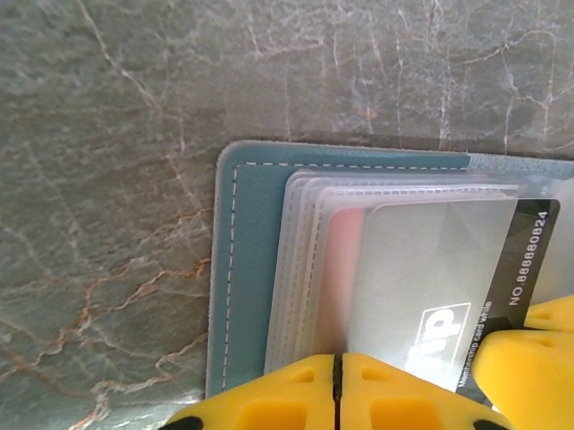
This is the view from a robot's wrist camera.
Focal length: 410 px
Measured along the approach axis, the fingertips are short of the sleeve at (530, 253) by 2 cm.
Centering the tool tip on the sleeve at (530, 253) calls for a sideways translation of 5 cm right.
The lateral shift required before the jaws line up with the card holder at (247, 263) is 2 cm left.
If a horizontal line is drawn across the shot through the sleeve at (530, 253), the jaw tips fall below it.
